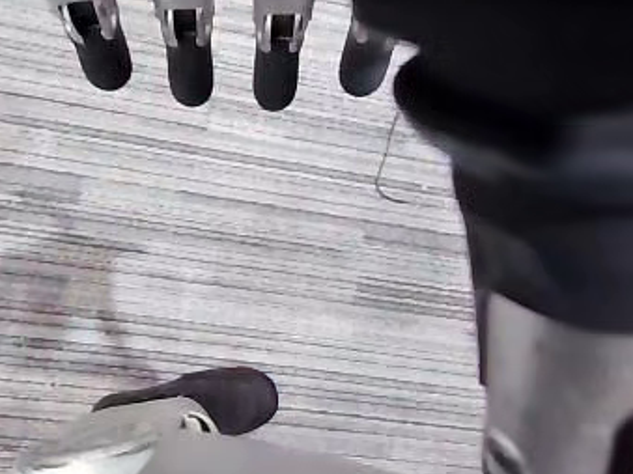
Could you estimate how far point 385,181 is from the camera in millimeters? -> 655
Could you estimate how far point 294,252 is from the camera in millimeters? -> 609
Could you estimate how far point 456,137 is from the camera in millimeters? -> 68
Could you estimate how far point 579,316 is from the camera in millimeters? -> 73
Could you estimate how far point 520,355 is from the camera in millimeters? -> 81
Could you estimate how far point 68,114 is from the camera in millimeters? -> 566
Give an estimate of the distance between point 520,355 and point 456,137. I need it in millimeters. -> 33
